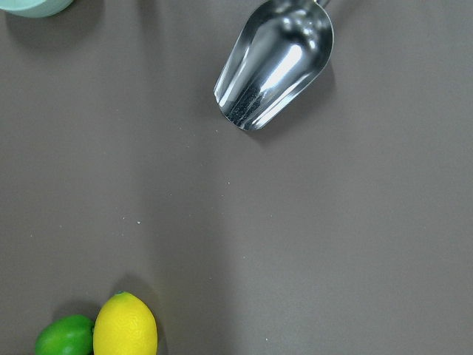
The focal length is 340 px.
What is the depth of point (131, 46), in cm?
42.2
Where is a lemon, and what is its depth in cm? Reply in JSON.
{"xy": [126, 324], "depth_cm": 35.4}
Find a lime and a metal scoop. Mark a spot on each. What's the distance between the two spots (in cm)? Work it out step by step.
Lime: at (65, 337), depth ≈ 36.9 cm
Metal scoop: at (276, 66), depth ≈ 37.6 cm
Gap in the image plane ≈ 37.4 cm
Depth gap = 37.6 - 36.9 = 0.7 cm
Distance = √(gap in the image plane² + depth gap²) = √(37.4² + 0.7²) = 37.4 cm
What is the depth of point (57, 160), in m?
0.428
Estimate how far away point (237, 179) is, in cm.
40.1
